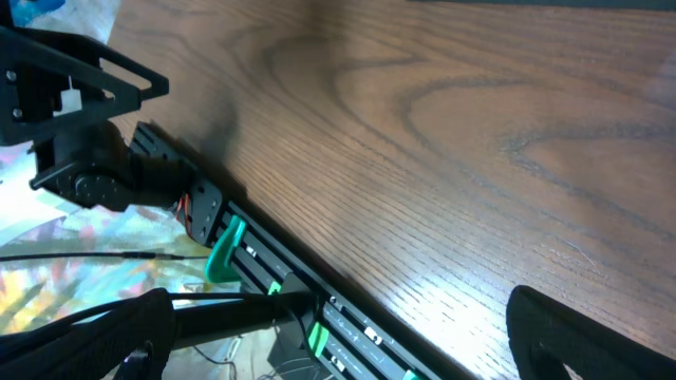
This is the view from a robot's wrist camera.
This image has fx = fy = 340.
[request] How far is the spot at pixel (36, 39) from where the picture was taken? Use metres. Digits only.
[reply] 0.233
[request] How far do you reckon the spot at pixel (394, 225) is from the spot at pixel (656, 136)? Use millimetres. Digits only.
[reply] 173
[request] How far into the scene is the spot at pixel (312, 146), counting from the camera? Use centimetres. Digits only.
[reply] 35.3
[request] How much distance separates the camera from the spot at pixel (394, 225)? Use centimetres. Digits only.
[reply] 28.5
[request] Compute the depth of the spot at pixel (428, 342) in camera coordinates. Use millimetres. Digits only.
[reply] 255
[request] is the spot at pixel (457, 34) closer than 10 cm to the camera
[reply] nope
